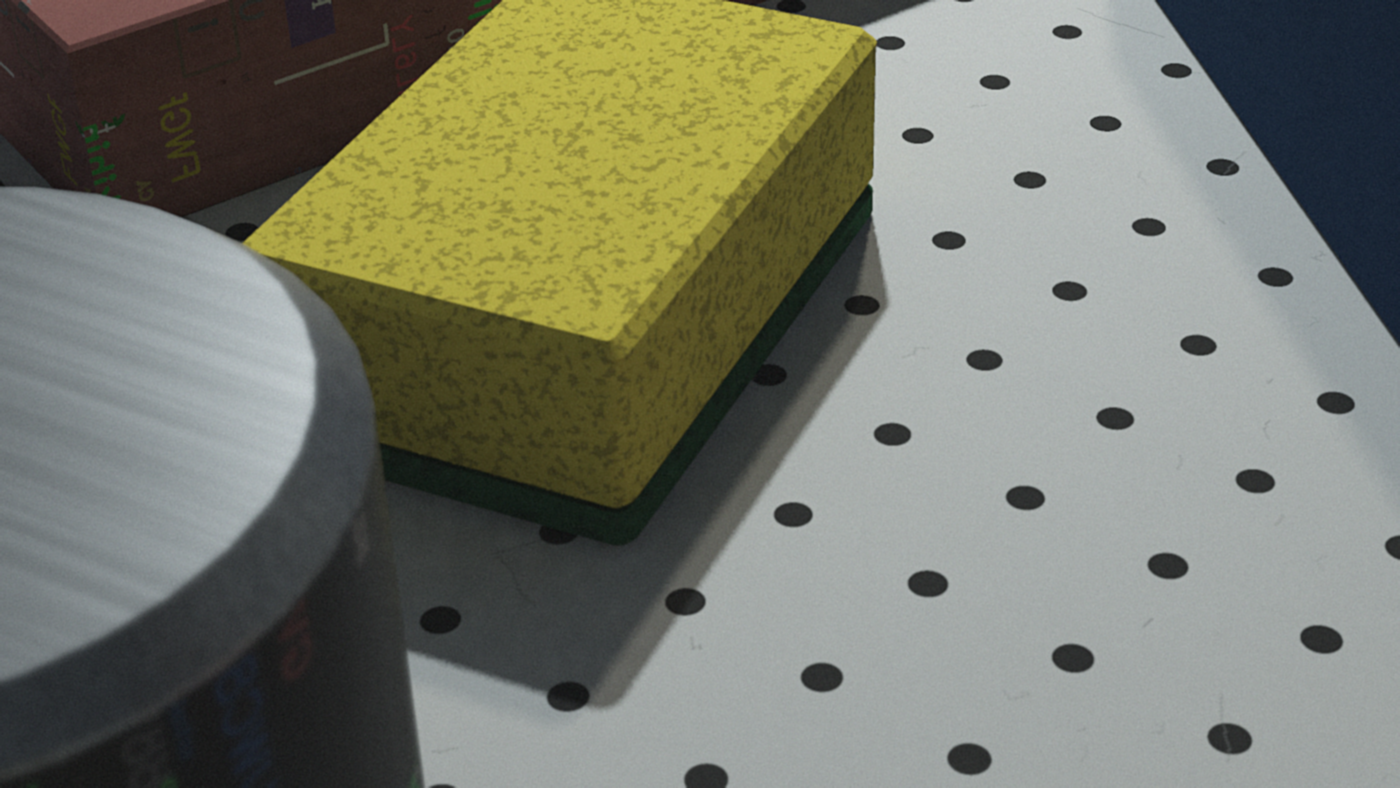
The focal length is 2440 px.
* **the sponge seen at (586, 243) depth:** 33.8 centimetres
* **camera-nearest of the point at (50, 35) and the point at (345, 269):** The point at (345, 269)
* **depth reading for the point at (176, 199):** 40.7 centimetres
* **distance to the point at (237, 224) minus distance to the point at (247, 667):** 23.6 centimetres
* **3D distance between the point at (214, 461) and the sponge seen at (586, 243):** 16.1 centimetres
